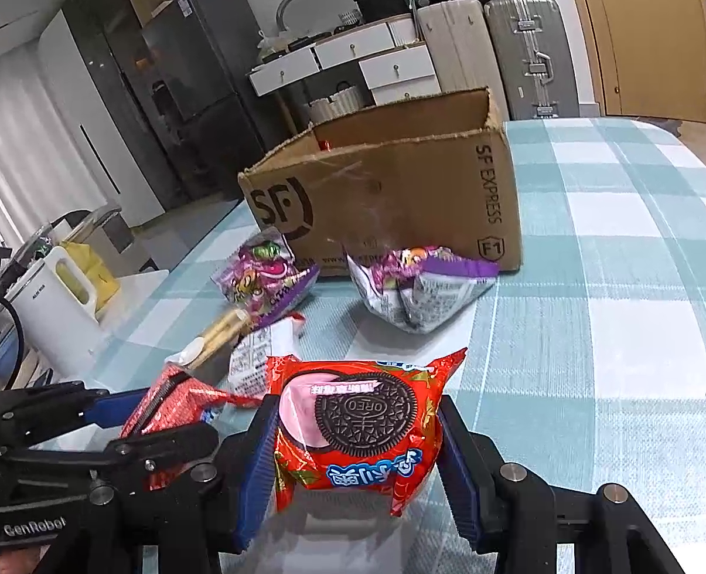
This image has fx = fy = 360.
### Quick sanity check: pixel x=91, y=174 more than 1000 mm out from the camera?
yep

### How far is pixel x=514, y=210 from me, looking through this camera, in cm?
Its depth is about 20.1 cm.

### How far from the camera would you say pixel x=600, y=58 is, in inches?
54.2 in or so.

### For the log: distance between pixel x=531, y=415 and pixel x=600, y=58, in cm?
Approximately 228.2 cm.

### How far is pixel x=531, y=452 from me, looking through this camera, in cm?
Depth: 13.7 cm.

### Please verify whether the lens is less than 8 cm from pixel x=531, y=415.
nope

